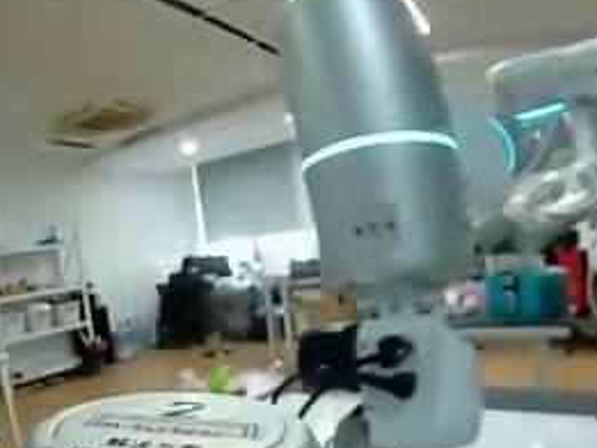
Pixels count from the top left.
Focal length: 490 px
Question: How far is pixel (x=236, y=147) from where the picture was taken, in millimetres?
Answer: 6010

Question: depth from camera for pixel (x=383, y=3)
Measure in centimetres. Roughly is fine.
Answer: 28

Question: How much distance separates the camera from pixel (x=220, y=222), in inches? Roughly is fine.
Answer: 243

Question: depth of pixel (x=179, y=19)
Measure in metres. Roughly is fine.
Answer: 2.93

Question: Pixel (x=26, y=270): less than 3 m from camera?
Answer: nope

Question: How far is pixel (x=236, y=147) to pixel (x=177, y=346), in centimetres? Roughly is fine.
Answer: 261

